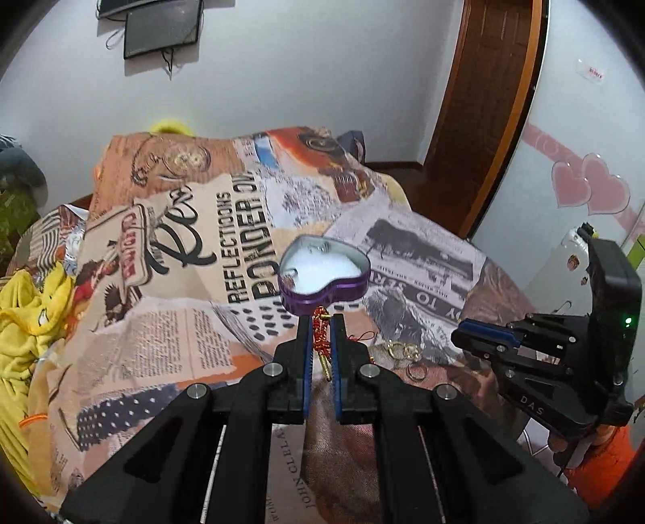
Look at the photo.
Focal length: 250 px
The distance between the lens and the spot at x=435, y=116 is 1.78 m.
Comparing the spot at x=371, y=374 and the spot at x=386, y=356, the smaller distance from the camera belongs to the spot at x=371, y=374.
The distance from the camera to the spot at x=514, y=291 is 0.31 m.
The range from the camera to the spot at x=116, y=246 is 0.33 m.
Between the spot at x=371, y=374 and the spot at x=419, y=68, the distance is 2.20 m.
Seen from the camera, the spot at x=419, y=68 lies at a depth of 1.43 m.
